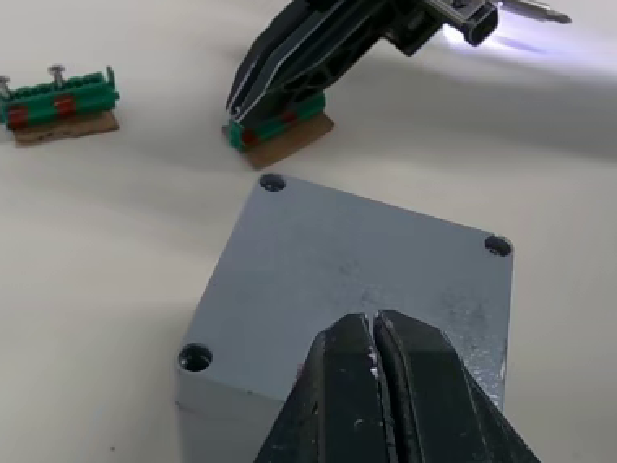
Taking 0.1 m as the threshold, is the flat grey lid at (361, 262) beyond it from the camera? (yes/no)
Yes
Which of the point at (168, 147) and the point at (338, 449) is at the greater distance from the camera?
The point at (168, 147)
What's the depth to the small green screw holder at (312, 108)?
Approx. 0.284 m
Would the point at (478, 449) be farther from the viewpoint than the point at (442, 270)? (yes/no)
No
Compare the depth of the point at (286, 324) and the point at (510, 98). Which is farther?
The point at (510, 98)
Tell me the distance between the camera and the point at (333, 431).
Approx. 0.063 m
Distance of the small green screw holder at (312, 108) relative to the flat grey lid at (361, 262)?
Approx. 0.125 m
